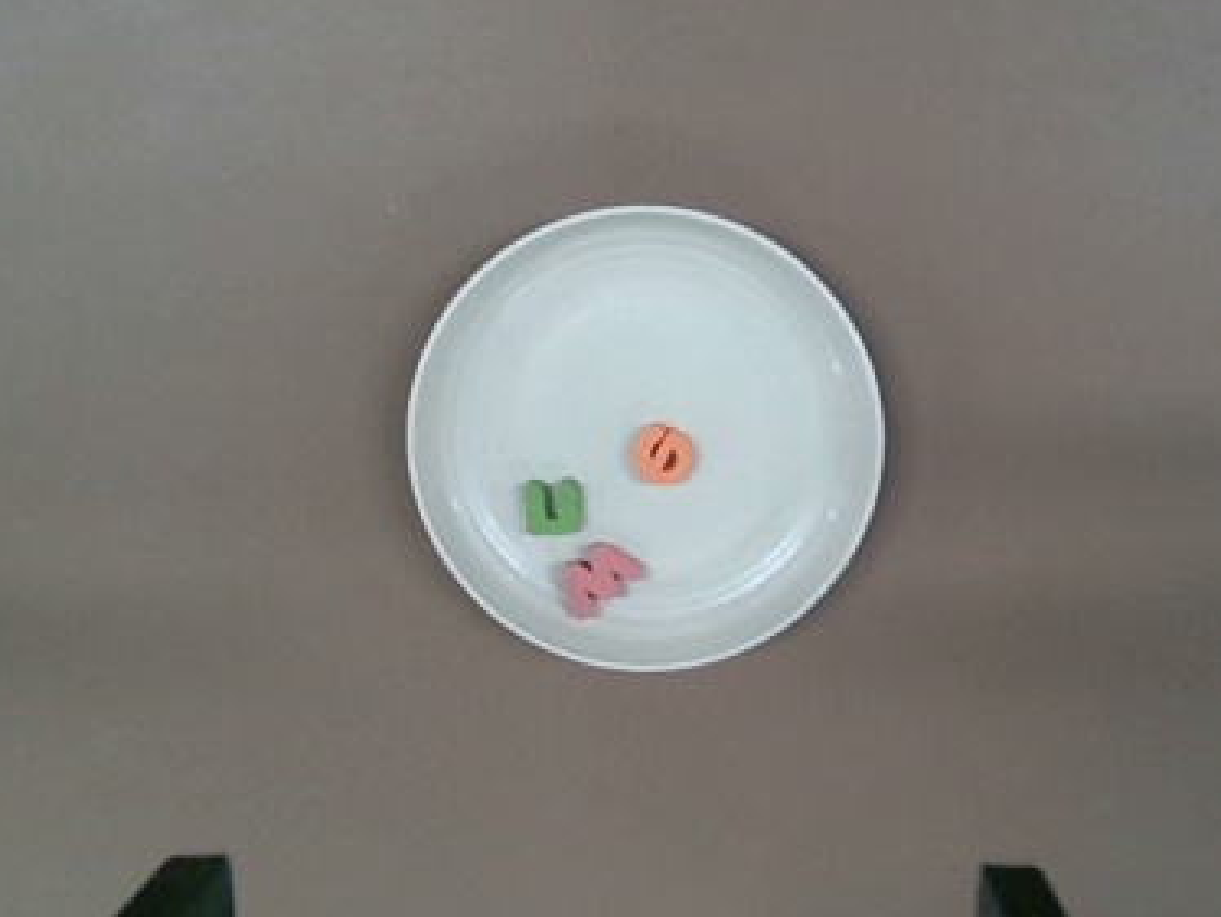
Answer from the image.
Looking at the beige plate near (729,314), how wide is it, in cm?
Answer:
roughly 20.0 cm
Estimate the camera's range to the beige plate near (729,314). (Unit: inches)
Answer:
roughly 20.9 in
